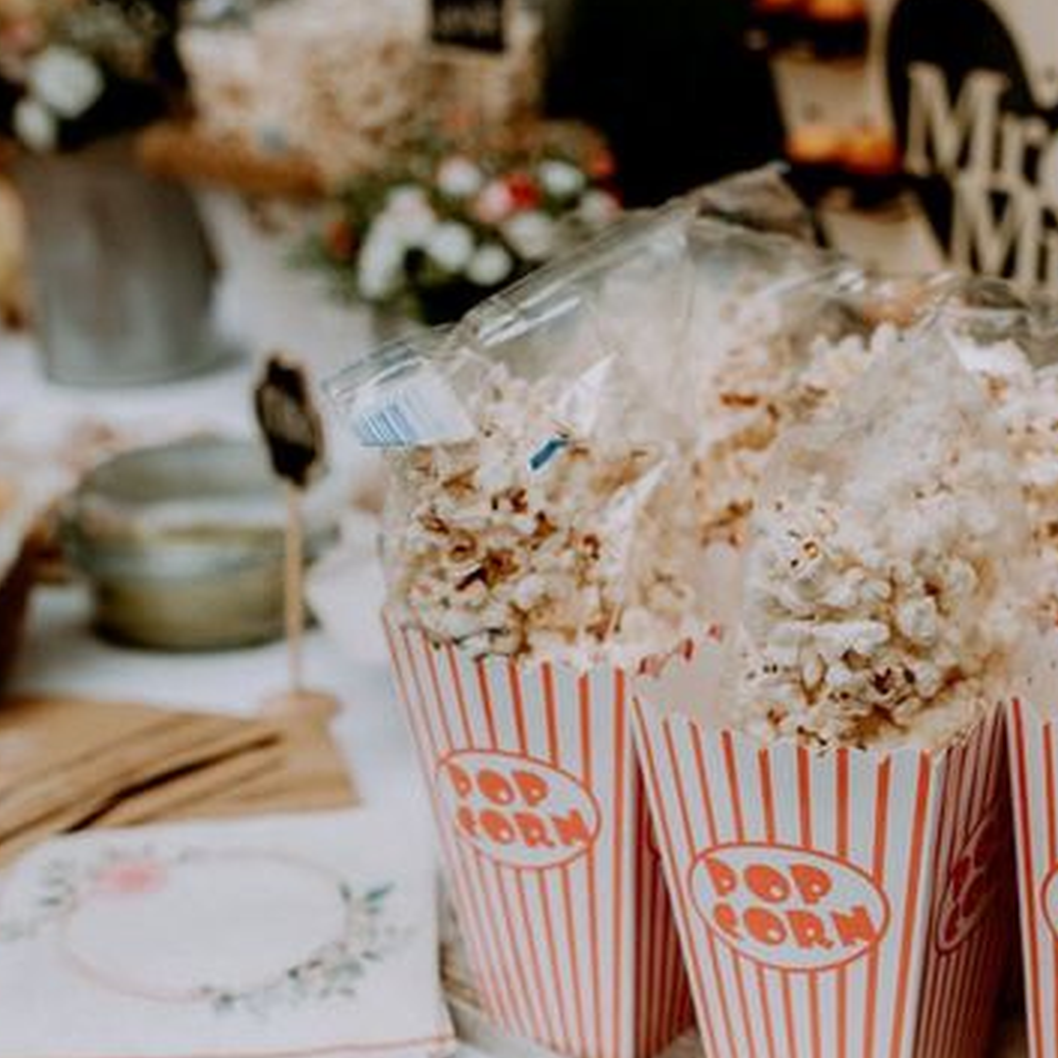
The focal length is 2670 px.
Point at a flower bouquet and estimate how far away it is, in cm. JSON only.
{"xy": [463, 220], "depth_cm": 129.5}
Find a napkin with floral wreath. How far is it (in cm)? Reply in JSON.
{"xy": [169, 981], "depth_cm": 84.2}
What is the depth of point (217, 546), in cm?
111.4
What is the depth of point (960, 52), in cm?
133.8
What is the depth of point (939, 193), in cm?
137.7
